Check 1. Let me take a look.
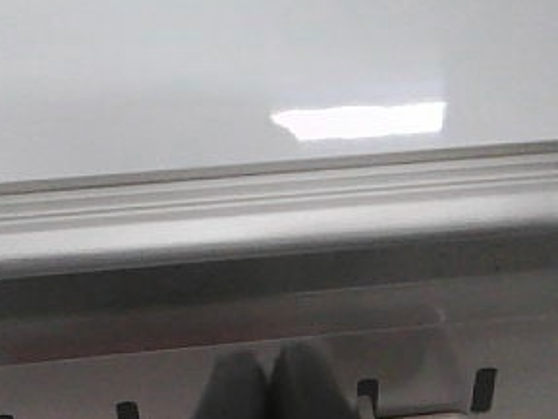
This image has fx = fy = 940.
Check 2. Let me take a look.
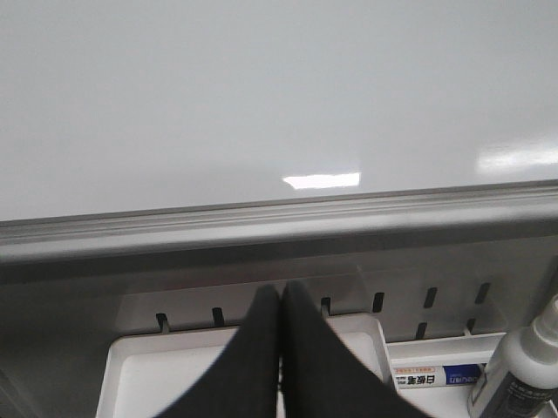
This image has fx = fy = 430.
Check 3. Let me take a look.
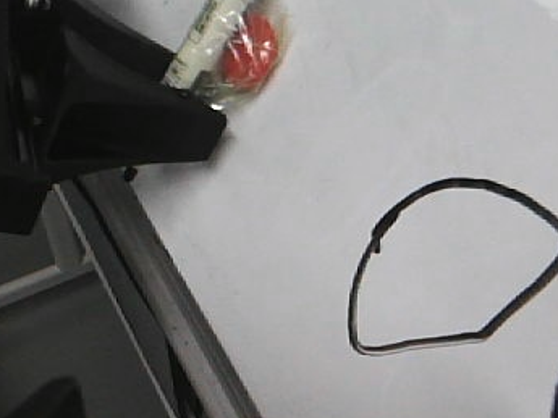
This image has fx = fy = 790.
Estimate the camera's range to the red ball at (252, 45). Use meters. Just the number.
0.294

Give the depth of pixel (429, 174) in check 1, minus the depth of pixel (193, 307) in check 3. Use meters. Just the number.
-0.111

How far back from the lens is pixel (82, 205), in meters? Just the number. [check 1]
0.210

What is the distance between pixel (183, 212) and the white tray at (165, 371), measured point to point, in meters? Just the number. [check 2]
0.163

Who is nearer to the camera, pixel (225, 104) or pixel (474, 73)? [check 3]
pixel (474, 73)

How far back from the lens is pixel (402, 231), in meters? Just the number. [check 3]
0.257

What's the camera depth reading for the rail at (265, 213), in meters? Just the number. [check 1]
0.211

